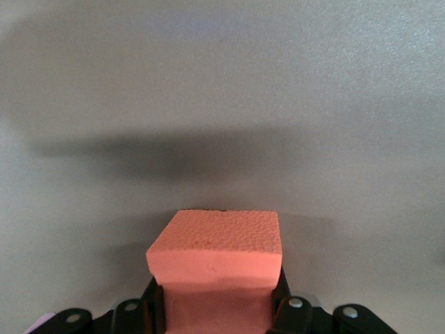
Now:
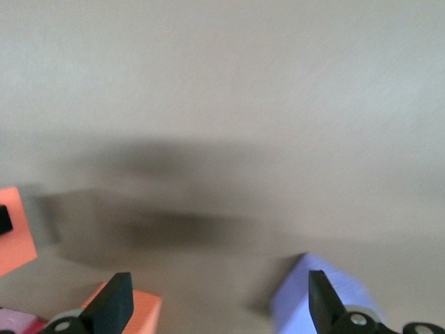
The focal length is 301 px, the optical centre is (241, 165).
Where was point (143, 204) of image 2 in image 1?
[250, 115]
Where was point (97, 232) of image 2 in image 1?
[182, 180]
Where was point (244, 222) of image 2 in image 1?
[442, 105]
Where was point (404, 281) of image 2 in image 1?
out of view
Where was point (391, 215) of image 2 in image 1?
out of view
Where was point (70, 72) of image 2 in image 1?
out of view
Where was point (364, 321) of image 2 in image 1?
on the gripper
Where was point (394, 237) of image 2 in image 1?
out of view
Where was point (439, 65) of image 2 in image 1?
out of view
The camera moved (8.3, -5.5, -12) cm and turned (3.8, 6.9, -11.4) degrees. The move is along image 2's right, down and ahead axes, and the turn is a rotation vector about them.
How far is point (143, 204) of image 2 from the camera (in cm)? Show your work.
Match in image 1: (250, 115)
Lens distortion: small
Corrected for the turn = (250, 115) rotated by (-3.8, -6.9, 11.4) degrees = (222, 134)
Parallax in x = 222 - 143 = 79 px
Pixels from centre = 222 - 241 = -19 px
Depth = (focal length × move right - pixels from centre × move ahead) / parallax = (301 × 8.3 - (-19) × (-12)) / 79 = (2498.3 - 228) / 79 = 2270.3 / 79 = 28.7 cm
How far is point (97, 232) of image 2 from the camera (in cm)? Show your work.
Match in image 1: (182, 180)
Lens distortion: small
Corrected for the turn = (182, 180) rotated by (-3.8, -6.9, 11.4) degrees = (139, 185)
Parallax in y = 185 - 232 = -47 px
Pixels from centre = 185 - 165 = 20 px
Depth = (focal length × move down - pixels from centre × move ahead) / parallax = (301 × (-5.5) - 20 × (-12)) / (-47) = (-1655.5 - (-240)) / (-47) = -1415.5 / (-47) = 30.1 cm
